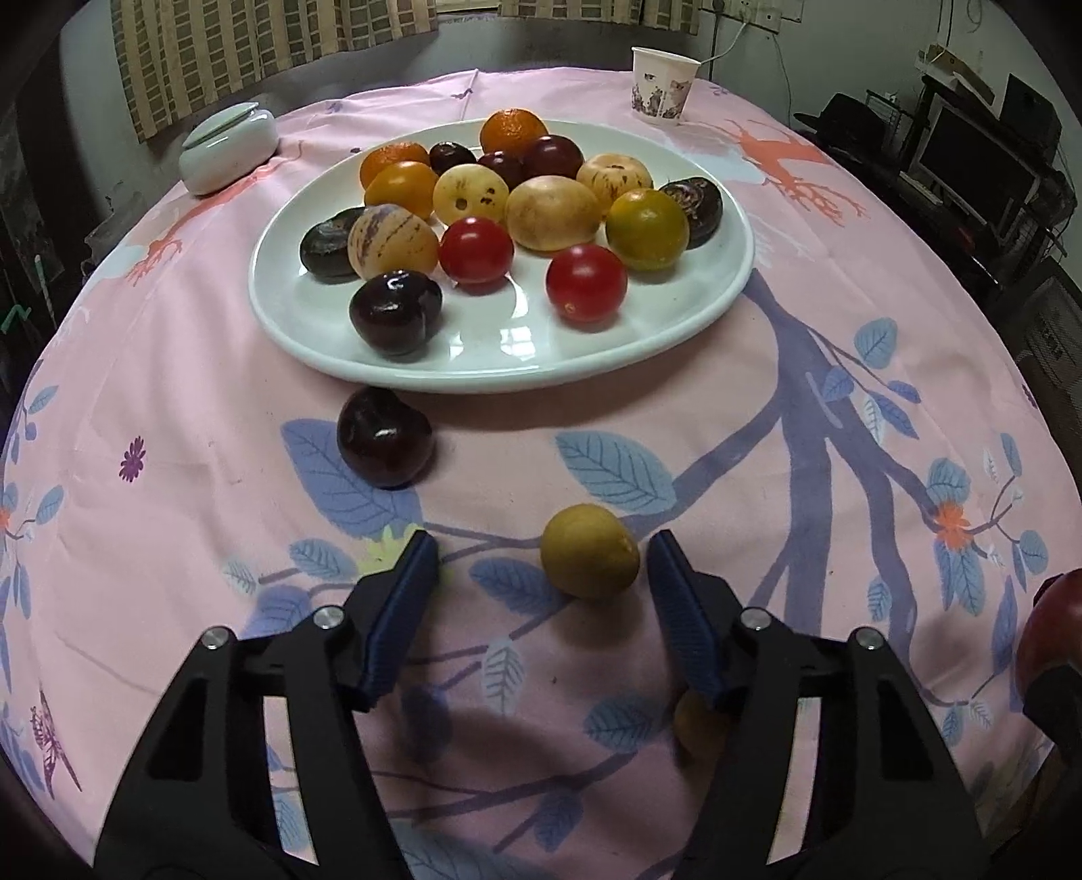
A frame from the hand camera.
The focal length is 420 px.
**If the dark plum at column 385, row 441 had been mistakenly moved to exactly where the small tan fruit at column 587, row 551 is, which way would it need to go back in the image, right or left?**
left

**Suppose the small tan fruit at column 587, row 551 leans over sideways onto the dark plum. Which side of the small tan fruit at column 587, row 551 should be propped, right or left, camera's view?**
left

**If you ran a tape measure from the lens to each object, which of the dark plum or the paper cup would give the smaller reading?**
the dark plum

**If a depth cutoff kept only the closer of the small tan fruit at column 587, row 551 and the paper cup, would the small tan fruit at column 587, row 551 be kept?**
yes

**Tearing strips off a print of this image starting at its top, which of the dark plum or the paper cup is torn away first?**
the paper cup

